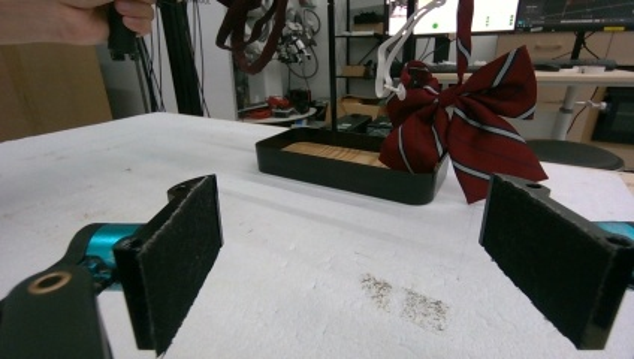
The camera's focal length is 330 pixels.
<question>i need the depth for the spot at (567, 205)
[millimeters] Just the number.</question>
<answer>276</answer>
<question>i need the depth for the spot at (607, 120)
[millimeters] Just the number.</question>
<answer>1980</answer>
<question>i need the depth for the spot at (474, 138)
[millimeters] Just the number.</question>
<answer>270</answer>
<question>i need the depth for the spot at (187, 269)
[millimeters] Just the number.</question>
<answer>79</answer>
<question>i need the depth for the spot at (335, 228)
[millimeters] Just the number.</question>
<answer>253</answer>
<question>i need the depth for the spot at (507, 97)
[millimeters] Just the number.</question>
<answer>253</answer>
